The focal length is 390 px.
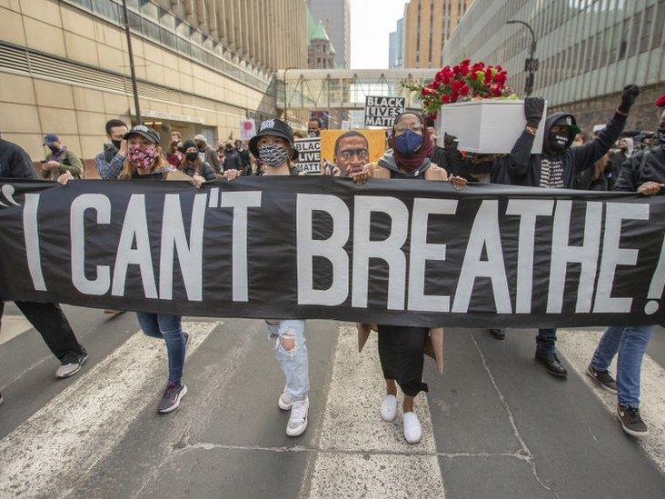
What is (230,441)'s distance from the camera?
101 inches

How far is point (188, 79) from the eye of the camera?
28.1 metres

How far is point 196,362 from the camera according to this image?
3590 mm

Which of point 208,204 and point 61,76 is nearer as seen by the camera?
point 208,204

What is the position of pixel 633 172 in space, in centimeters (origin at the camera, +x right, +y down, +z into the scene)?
(219, -56, 276)

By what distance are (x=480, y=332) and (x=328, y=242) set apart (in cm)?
233

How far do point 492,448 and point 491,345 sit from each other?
148 centimetres

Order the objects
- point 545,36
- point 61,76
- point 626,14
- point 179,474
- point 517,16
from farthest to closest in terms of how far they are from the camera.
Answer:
point 517,16, point 545,36, point 626,14, point 61,76, point 179,474

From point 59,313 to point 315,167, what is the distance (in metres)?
6.53

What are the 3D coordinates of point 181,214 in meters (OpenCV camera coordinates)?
(-1.05, -0.25, 2.79)

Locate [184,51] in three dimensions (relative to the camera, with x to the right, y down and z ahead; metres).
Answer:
(-10.17, -13.71, 27.72)

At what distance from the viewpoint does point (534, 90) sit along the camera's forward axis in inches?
1519

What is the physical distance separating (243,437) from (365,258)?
4.63ft

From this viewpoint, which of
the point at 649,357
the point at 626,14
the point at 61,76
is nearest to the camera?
the point at 649,357

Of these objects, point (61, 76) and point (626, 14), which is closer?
point (61, 76)

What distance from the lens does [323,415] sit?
2792mm

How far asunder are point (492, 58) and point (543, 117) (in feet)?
196

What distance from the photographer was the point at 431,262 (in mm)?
2539

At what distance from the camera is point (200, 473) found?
2312 millimetres

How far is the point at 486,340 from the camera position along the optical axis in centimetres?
387

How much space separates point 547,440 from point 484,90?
352cm

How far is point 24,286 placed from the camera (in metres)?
3.04
